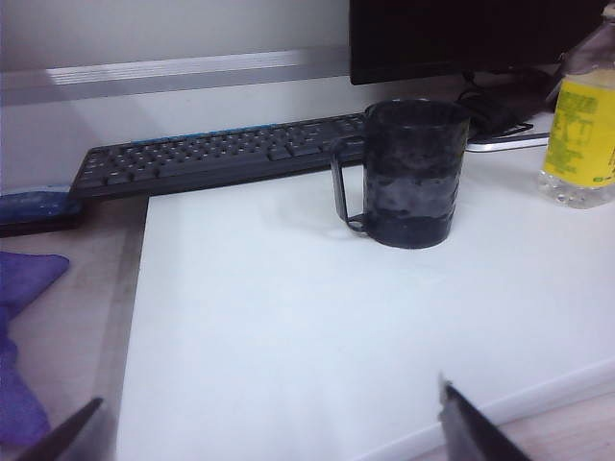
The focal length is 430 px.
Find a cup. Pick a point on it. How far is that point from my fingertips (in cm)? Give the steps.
Where the fingertips would meet: at (273, 406), depth ≈ 9.5 cm
Cup: at (415, 173), depth ≈ 31.2 cm
Forward = object depth - fingertip depth = 31.2 - 9.5 = 21.7 cm
Right of the fingertips ≈ 8.1 cm
Down from the fingertips ≈ -8.0 cm
Distance = √(forward² + right² + down²) = √(21.7² + 8.1² + (-8.0)²) = 24.5 cm
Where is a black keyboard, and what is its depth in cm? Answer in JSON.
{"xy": [222, 155], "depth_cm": 47.6}
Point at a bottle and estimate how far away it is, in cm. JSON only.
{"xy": [581, 126], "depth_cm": 36.3}
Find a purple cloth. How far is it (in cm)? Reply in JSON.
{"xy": [21, 280], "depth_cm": 38.9}
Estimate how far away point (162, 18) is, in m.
0.514
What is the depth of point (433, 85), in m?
0.620
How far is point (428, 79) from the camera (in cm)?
61.3
